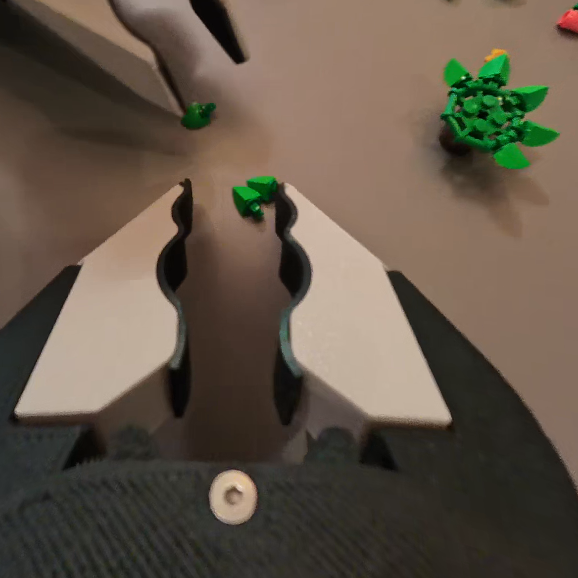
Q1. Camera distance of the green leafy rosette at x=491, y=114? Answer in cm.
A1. It's roughly 15.5 cm from the lens.

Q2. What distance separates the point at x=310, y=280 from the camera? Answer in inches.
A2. I'd say 3.6 in.

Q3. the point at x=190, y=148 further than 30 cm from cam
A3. No

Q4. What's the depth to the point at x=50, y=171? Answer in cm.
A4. It's about 15.5 cm away.

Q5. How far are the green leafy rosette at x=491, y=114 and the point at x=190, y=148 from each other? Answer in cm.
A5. Roughly 12.0 cm in a straight line.

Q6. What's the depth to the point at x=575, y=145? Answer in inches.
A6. About 7.0 in.

